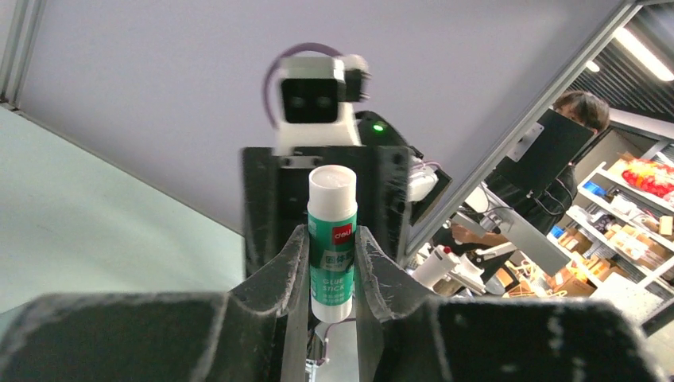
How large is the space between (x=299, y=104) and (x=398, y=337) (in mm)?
210

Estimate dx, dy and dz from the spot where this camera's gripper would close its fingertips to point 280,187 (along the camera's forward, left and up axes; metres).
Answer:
(0.091, 0.039, 0.022)

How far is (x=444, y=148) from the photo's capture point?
0.840 meters

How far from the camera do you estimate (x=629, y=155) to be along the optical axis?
384.0 centimetres

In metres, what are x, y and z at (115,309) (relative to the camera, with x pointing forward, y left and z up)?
(0.033, 0.022, -0.012)

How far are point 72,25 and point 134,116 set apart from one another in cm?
21.5

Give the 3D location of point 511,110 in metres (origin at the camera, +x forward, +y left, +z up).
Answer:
(0.801, -0.405, 0.191)

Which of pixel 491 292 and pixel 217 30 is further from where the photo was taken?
pixel 491 292

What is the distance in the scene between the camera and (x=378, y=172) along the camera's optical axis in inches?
8.93

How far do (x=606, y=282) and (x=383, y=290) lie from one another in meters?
4.321

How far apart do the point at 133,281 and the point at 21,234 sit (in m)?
0.180

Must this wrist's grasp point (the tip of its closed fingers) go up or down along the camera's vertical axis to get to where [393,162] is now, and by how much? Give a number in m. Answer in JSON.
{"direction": "up", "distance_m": 0.038}

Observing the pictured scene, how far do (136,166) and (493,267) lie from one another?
1.424m

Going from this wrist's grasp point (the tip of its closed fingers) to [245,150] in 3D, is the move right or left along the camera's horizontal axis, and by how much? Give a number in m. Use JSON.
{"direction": "left", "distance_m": 0.062}

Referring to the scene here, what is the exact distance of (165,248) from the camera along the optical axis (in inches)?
26.88

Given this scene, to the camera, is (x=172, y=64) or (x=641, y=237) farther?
(x=641, y=237)

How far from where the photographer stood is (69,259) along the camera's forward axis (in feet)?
1.807

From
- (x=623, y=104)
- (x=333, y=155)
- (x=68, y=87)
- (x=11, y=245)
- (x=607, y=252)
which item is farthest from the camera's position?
(x=623, y=104)

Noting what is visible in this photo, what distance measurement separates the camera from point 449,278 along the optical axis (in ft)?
4.656

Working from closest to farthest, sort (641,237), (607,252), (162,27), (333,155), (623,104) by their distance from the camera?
1. (333,155)
2. (162,27)
3. (641,237)
4. (607,252)
5. (623,104)

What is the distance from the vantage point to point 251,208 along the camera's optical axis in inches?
8.65

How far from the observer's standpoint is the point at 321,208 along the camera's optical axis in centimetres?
12.1

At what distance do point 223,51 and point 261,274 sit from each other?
77.6 cm

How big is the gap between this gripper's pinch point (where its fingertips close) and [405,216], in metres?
0.094

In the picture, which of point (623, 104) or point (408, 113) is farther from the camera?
point (623, 104)

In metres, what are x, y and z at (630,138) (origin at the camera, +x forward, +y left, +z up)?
(3.949, -3.399, 0.622)

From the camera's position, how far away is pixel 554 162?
0.877 meters
